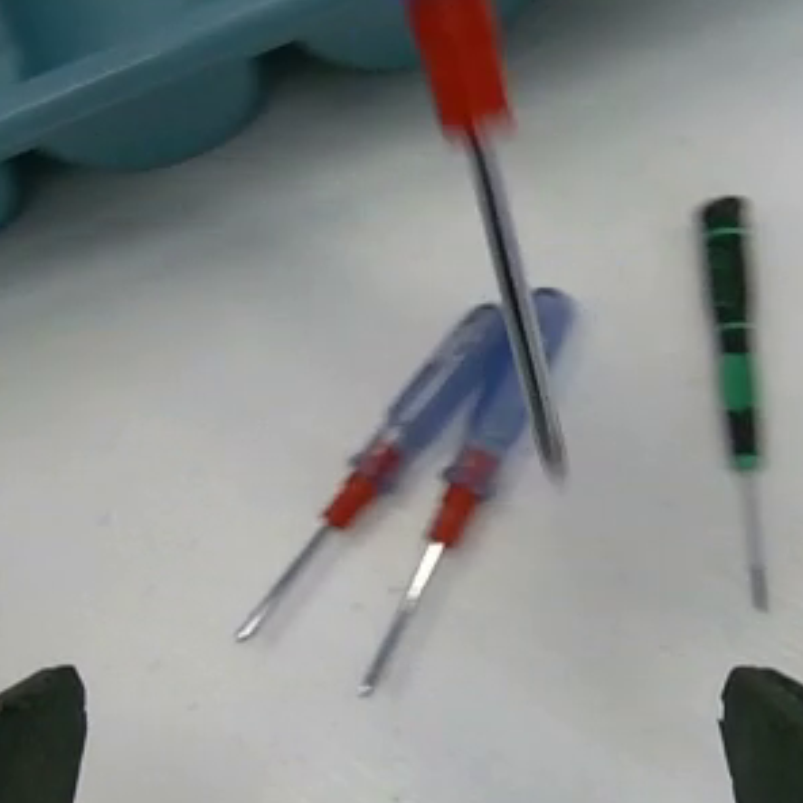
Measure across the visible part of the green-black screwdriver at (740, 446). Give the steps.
Physical size ≈ 14.3 cm
Opposite edges: (720, 199), (754, 605)
Apparent size = √((754 − 720)² + (605 − 199)²) = 407 px
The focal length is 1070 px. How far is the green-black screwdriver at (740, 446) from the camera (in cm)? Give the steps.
Distance from the camera = focal length × physical size / apparent size = 1070 × 14.3 / 407 = 37.6 cm
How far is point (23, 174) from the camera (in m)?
0.484
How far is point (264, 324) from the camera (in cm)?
44.2
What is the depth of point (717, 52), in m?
0.406
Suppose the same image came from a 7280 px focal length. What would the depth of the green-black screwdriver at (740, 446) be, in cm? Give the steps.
Distance from the camera = focal length × physical size / apparent size = 7280 × 14.3 / 407 = 255.8 cm
